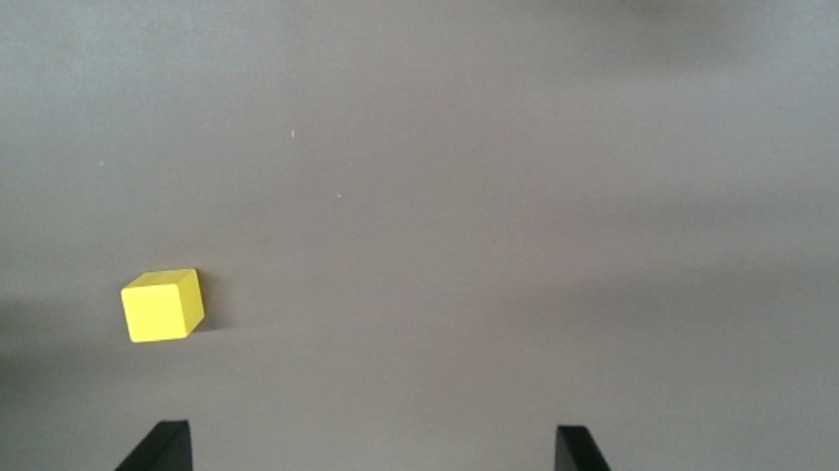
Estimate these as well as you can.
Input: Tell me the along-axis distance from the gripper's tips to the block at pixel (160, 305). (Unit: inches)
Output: 13.9 inches
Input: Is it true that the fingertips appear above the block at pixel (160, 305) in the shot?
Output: no
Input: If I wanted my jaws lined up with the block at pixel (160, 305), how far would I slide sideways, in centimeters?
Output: 20.4 centimeters to the left
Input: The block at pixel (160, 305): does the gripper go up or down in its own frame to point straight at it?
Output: down
